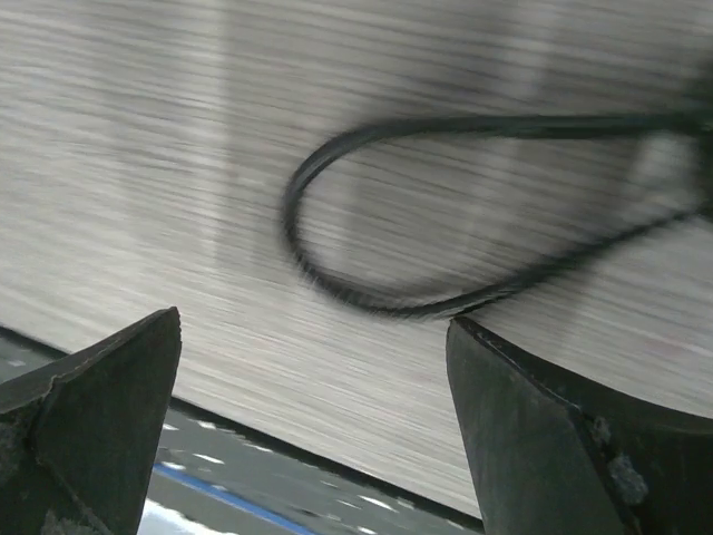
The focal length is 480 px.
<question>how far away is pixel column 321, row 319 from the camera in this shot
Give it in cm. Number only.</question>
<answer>17.0</answer>
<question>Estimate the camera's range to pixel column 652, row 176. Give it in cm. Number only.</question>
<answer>11.4</answer>
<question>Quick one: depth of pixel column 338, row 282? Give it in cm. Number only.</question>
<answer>15.9</answer>
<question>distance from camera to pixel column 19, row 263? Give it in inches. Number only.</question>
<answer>8.2</answer>
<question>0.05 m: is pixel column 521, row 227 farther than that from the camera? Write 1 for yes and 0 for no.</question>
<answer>1</answer>
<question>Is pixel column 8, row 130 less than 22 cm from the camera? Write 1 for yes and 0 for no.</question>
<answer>1</answer>
